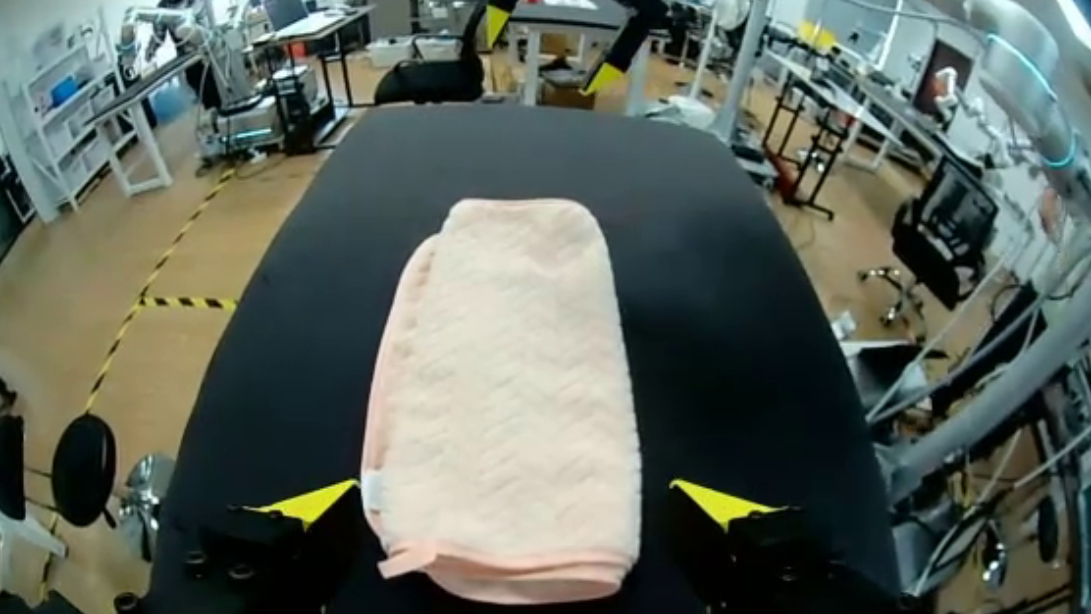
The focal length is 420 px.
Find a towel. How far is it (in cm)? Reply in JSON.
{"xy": [501, 385], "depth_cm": 31.1}
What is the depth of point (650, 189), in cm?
52.8
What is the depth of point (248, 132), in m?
1.865
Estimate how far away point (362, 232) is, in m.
0.456
